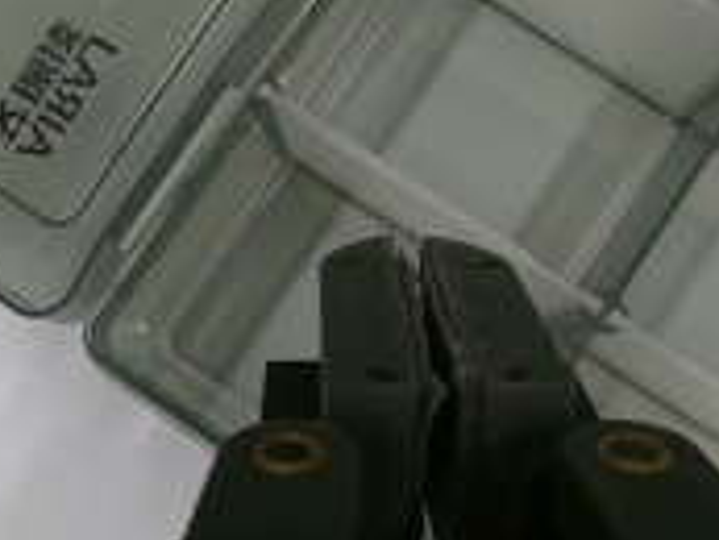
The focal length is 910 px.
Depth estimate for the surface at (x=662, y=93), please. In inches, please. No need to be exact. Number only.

7

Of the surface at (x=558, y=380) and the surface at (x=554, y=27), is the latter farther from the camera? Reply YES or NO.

YES

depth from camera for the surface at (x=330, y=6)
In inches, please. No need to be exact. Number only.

7

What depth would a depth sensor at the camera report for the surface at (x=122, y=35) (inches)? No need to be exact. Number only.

7

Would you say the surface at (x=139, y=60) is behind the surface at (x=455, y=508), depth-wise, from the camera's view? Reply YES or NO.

YES

